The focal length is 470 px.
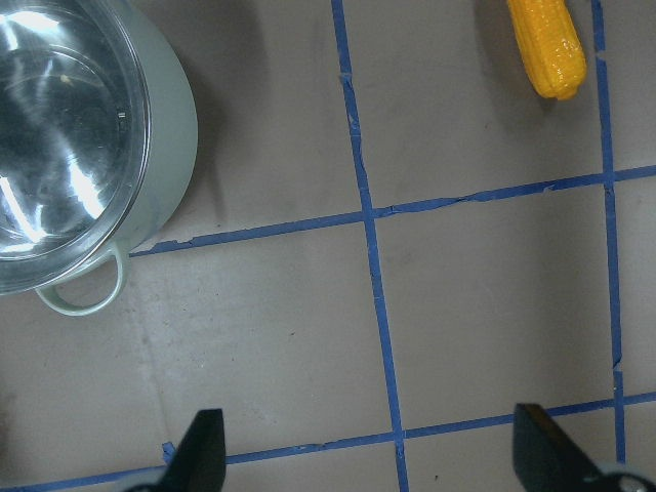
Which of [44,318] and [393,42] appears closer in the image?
[393,42]

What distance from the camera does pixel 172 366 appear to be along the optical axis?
0.49 m

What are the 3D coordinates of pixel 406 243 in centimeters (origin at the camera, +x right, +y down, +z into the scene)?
(7.1, 0.1, 46.8)

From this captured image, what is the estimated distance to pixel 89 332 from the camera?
480 millimetres

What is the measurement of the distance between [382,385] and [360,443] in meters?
0.07

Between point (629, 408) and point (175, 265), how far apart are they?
49.7cm

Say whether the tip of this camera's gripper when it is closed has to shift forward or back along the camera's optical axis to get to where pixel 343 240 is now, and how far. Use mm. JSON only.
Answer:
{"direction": "forward", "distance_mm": 307}

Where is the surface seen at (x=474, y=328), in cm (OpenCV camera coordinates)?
(14.3, 8.8, 48.3)

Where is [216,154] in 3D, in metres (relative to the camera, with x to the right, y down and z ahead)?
(-0.112, -0.084, 0.452)

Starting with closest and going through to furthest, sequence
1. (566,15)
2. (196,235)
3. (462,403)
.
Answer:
1. (566,15)
2. (196,235)
3. (462,403)

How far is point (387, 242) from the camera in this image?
1.534 feet

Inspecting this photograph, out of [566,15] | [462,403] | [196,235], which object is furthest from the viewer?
[462,403]

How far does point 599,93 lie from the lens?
44.6 cm

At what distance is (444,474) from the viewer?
1.677ft

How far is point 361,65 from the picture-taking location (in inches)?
17.27

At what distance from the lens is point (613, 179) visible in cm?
46.0

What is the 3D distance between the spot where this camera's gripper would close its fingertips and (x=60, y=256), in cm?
27.8

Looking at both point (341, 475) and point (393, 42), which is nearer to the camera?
point (393, 42)

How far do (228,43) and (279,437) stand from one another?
0.40 m

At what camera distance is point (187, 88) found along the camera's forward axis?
1.318ft

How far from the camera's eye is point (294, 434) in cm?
50.1

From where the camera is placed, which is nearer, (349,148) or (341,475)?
(349,148)

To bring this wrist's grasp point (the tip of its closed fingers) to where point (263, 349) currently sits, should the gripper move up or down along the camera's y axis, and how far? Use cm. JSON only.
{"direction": "down", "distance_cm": 4.9}

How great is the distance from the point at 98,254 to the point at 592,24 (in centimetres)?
46.8

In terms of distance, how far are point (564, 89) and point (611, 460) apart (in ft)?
1.30

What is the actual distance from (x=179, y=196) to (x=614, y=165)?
0.41 meters

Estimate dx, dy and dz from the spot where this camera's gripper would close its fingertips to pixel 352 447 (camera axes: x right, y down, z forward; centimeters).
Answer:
(0.8, 15.8, 34.5)
